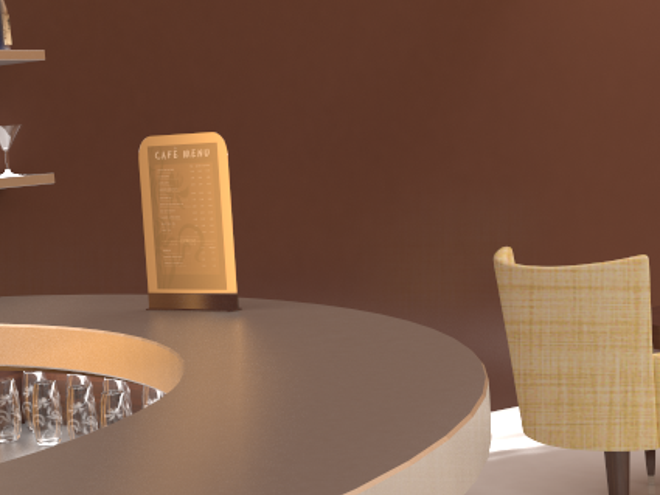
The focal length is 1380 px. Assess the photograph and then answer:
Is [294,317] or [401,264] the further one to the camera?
[401,264]

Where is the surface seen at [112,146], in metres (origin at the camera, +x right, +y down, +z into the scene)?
(-0.83, -0.38, 5.21)

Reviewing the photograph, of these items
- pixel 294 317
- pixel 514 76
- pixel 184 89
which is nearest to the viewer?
pixel 294 317

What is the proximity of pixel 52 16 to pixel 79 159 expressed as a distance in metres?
0.53

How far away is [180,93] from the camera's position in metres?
5.45

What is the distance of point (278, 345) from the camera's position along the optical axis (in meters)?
2.63

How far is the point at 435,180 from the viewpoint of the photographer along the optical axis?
20.9 feet

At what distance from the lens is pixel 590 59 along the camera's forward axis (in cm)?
685

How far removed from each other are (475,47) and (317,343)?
4.06 m

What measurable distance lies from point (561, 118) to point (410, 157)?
3.07 ft

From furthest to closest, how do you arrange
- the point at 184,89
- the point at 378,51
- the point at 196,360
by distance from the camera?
the point at 378,51 > the point at 184,89 > the point at 196,360

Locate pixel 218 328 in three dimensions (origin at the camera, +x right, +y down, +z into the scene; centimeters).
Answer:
(-24, 17, 291)

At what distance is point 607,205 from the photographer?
6946mm

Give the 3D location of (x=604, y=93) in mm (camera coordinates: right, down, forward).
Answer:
(1363, -765, 6907)

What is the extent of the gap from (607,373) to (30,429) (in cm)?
215

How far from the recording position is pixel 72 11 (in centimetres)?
506

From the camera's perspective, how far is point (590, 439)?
4733 mm

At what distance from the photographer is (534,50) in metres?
6.66

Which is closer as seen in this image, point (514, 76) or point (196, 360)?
point (196, 360)

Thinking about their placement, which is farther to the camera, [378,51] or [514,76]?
[514,76]

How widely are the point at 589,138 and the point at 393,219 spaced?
4.11 ft

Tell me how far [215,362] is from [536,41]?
14.8 feet

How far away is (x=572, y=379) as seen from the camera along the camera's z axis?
4721 millimetres
